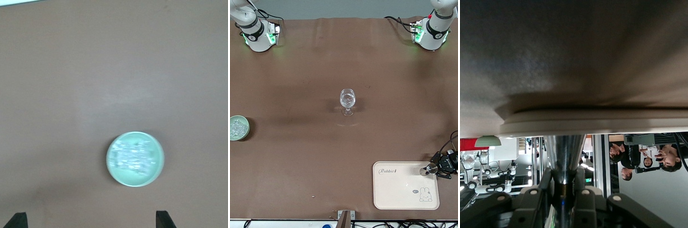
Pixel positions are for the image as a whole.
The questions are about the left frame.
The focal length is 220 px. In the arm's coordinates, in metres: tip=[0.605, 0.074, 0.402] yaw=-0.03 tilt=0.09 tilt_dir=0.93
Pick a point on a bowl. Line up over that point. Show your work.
Bowl: pixel (119, 176)
Going straight down, the gripper lands at: (93, 152)
Gap right in the image ~ 0.065 m
Gap up in the image ~ -0.057 m
Image right, in the arm's axes = (cos(yaw), sin(yaw)) = (cos(-0.03), sin(-0.03)) = (1.000, -0.030)
Image up, in the arm's axes = (-sin(yaw), cos(yaw)) = (0.030, 1.000)
Move = gap right * image right + gap up * image up = 0.065 * (1.000, -0.030) + (-0.057) * (0.030, 1.000) = (0.063, -0.059) m
Target = tip + move = (0.605, 0.074) + (0.063, -0.059) = (0.668, 0.015) m
Distance to move = sqrt(0.063**2 + (-0.059)**2) = 0.086 m
Lined up before the move (within 0.02 m)? 0.086 >= 0.02, so no
